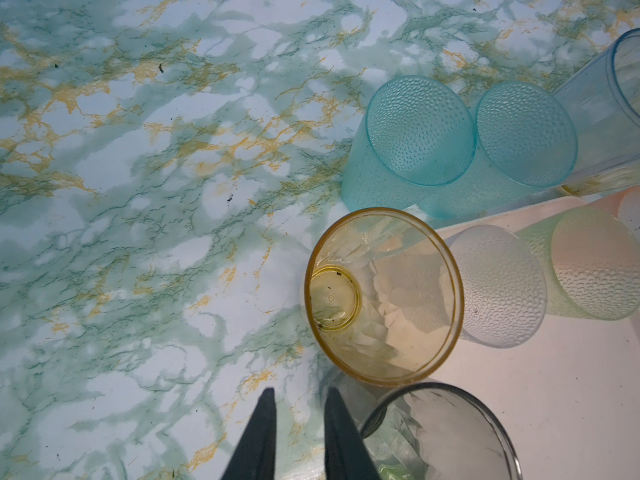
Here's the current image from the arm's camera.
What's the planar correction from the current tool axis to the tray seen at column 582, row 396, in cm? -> right: 28.1, then down: 17.1
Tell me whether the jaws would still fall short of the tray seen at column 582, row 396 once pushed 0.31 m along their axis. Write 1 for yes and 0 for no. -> 0
